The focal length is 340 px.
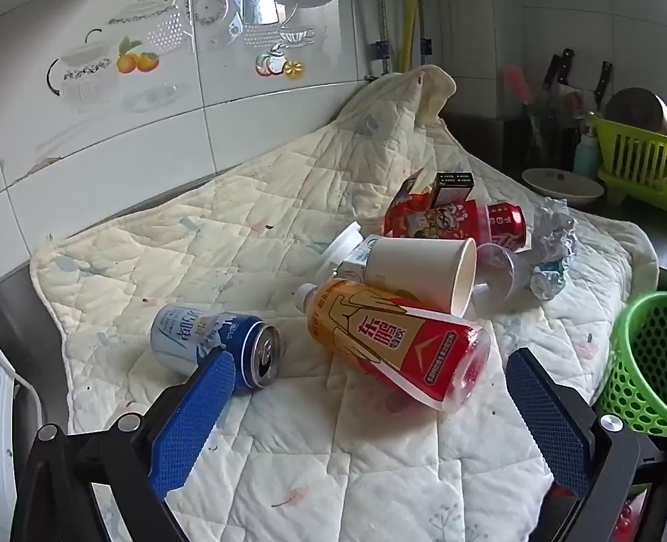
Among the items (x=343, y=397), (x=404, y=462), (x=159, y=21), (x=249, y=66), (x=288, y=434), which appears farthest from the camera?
(x=249, y=66)

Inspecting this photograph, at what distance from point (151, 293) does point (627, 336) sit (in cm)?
61.4

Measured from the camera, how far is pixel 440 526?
158 mm

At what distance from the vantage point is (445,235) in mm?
362

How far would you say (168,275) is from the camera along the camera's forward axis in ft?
1.437

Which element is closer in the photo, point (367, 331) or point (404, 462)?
point (404, 462)

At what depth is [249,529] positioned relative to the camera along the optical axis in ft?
0.560

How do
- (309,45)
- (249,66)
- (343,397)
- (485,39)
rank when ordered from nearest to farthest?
(343,397) → (249,66) → (309,45) → (485,39)

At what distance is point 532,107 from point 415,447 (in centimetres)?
82.3

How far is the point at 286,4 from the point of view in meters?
0.438

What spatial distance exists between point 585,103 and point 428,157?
0.557 metres

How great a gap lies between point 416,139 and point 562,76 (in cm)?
56.4

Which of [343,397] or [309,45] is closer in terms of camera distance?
[343,397]

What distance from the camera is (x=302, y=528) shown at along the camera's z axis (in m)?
0.170

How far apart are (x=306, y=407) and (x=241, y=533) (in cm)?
11.8

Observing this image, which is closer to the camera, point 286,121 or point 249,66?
point 249,66

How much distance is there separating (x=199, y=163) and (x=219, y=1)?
0.261m

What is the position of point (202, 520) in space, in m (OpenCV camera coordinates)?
(-0.097, 0.174, 0.175)

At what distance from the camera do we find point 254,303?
0.384 metres

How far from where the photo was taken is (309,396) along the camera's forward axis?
0.871 feet

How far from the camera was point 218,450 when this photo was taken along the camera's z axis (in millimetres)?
225

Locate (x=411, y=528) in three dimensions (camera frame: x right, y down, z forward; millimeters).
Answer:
(43, 162, 161)

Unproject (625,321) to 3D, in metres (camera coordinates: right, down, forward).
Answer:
(0.360, 0.070, 0.302)
